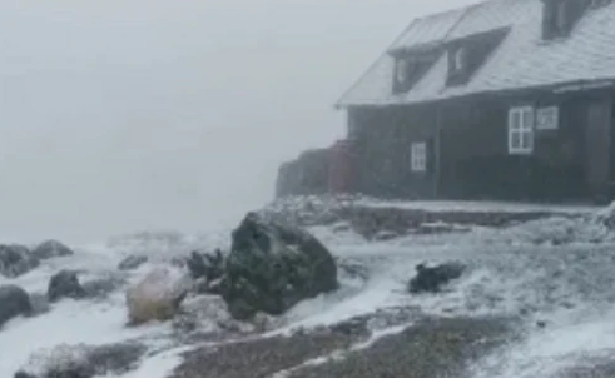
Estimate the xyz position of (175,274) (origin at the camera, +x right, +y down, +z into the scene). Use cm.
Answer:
(-241, 157, 1820)

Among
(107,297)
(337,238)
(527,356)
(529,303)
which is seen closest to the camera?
(527,356)

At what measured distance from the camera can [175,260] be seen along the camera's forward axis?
21.7 meters

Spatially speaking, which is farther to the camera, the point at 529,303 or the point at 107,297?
the point at 107,297

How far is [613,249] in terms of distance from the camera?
56.3ft

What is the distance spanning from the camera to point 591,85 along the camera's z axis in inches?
1013

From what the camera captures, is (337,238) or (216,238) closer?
(337,238)

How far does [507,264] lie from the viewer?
17058 mm

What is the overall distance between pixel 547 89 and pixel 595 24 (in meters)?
2.51

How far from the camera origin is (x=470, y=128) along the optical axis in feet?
100

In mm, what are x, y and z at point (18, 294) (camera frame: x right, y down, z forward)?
(-5626, 2061, 19456)

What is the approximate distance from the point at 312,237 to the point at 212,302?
7.33 feet

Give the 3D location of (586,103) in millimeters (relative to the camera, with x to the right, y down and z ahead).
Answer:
(7444, -2288, 26136)

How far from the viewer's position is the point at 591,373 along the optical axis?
11.3m

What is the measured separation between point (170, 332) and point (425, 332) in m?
4.71

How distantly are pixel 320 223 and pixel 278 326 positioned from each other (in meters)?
10.6

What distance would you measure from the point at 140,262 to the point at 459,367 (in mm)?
13238

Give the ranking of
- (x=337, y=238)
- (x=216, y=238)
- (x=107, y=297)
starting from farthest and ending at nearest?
(x=216, y=238)
(x=337, y=238)
(x=107, y=297)

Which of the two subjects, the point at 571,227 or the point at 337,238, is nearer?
the point at 571,227

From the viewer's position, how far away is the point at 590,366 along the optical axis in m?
11.6

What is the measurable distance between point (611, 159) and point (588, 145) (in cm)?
96

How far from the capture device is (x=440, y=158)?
31.8 meters

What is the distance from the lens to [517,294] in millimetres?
15544
